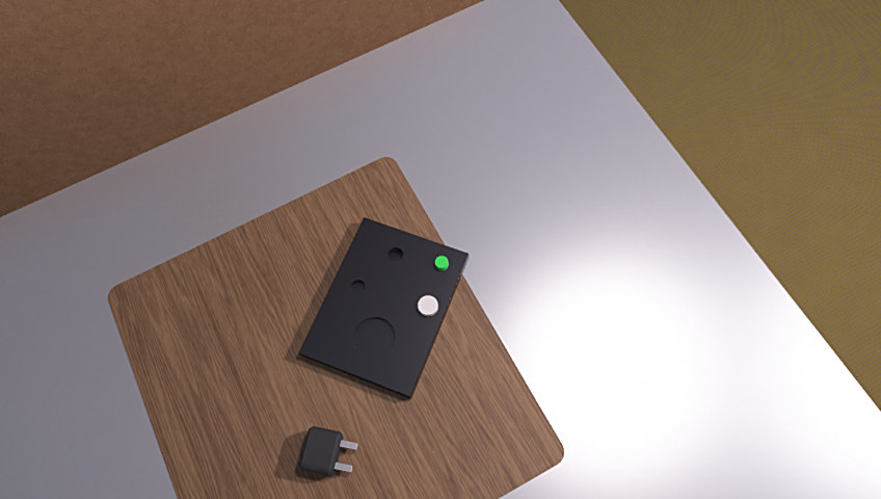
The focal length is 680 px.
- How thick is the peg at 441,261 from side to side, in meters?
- 0.014 m.
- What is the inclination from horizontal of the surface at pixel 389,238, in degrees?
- 0 degrees.
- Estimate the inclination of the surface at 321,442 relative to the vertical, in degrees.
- 90 degrees.
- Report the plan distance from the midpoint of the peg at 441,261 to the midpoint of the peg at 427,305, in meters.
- 0.051 m.
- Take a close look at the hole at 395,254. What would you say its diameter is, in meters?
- 0.017 m.
